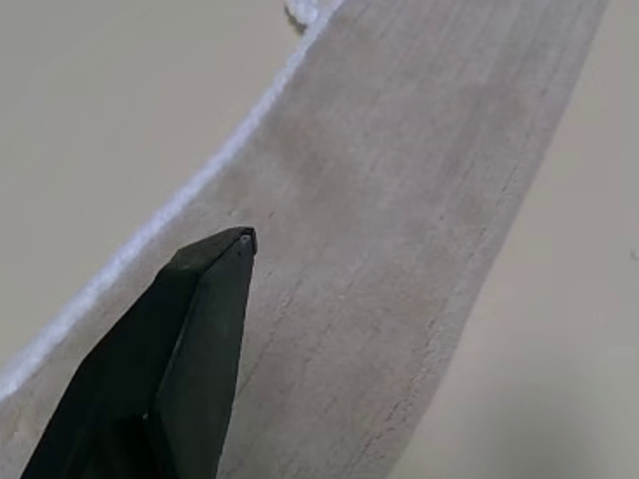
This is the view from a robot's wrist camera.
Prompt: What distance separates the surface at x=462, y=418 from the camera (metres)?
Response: Looks like 0.196 metres.

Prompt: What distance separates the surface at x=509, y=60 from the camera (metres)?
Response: Approximately 0.275 metres.

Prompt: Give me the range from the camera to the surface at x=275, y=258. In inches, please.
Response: The surface at x=275, y=258 sits about 9.4 inches away.

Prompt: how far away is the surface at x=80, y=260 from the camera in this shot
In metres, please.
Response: That's 0.260 metres.

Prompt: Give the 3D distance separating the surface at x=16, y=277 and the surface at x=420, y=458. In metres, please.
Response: Approximately 0.160 metres.

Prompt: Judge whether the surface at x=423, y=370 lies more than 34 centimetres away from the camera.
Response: no

